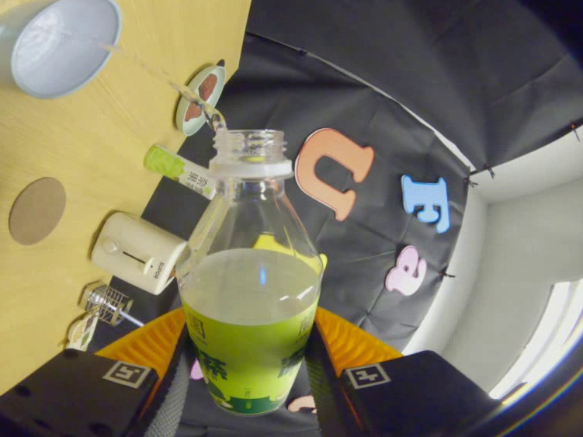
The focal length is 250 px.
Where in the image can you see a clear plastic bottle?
[250, 262]

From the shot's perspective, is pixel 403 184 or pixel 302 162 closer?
pixel 302 162

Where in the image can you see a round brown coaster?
[37,209]

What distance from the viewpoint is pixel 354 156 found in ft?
2.85

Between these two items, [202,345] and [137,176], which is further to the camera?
[137,176]

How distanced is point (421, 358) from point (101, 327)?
92.2cm

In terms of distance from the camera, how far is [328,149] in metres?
0.83

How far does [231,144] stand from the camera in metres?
0.09

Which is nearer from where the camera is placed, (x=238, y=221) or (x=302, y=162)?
(x=238, y=221)

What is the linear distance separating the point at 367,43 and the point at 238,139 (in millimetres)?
928

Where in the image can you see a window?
[556,333]

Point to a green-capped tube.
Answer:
[180,170]

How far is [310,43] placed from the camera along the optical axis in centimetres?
71.2

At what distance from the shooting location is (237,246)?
0.302ft

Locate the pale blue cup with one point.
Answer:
(48, 46)

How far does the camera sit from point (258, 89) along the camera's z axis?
732 mm

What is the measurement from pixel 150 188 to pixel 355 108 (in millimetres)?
798

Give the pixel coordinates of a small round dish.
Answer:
[199, 100]

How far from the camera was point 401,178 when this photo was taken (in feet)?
3.13

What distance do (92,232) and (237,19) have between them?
2.469 feet

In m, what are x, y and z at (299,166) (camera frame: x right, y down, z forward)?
(0.028, -0.193, 0.801)

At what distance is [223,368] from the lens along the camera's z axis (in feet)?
0.33

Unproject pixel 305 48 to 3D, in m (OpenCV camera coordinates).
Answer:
(0.087, -0.739, 0.743)
